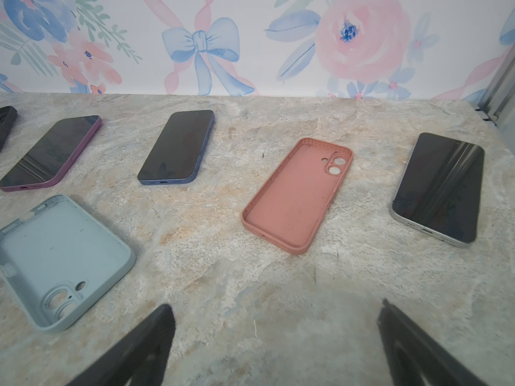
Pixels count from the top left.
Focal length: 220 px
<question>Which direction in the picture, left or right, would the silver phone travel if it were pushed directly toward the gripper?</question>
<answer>left</answer>
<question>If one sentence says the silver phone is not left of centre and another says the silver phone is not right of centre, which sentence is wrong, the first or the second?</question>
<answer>the second</answer>
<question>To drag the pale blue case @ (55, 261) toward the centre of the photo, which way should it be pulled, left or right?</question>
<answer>right</answer>
